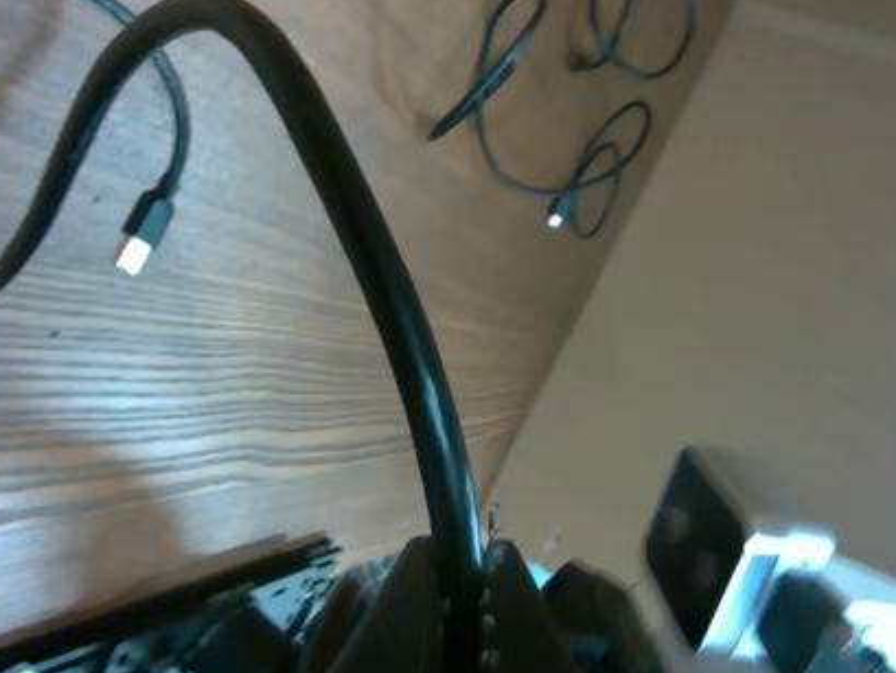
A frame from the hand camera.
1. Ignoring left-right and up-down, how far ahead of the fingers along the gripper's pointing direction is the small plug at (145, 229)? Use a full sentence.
The remaining forward travel before the fingers are even with the small plug at (145, 229) is 9.1 in.
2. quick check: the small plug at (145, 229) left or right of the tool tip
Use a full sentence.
To reach the small plug at (145, 229), the hand has to go left.
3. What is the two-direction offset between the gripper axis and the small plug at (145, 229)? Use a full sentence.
The alignment correction needed for the small plug at (145, 229) in the gripper frame is 5.6 in to the left and 1.2 in down.
